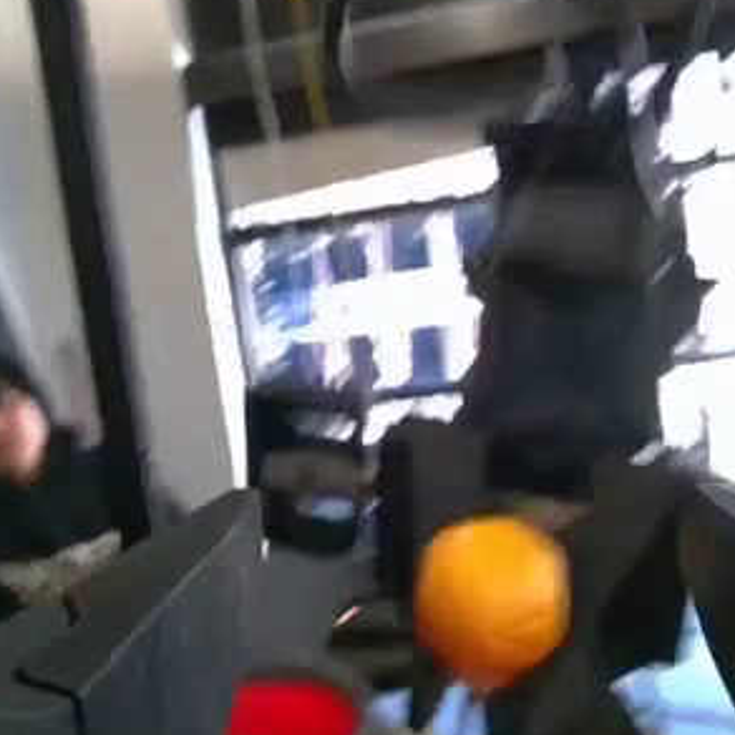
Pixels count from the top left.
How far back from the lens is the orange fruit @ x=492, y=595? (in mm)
153 mm
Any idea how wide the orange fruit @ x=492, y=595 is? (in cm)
3.1 cm
